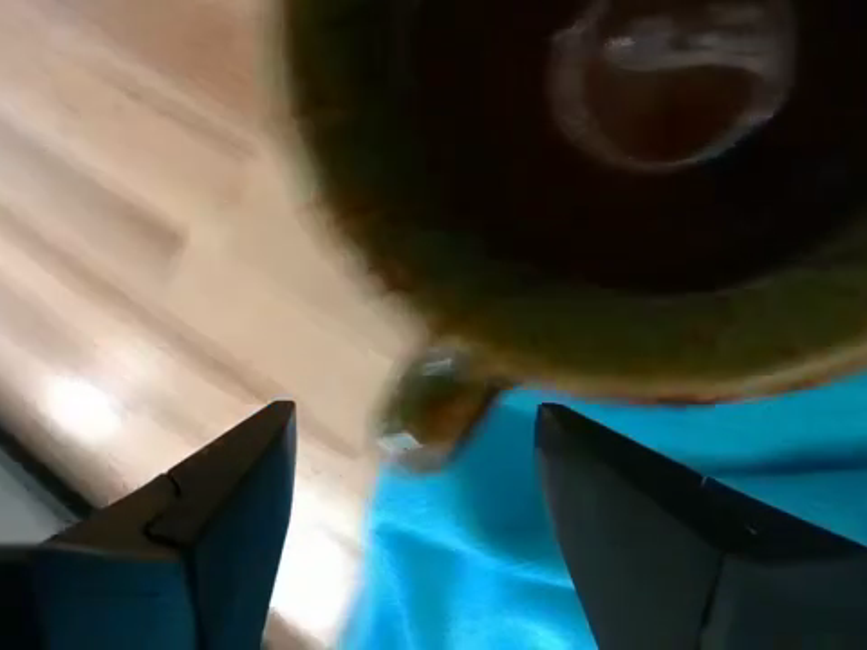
TCP lateral offset to the turquoise cloth at pixel (831, 450) (centimetres): right 10.8
the turquoise cloth at pixel (831, 450) depth value (centimetres): 14.9
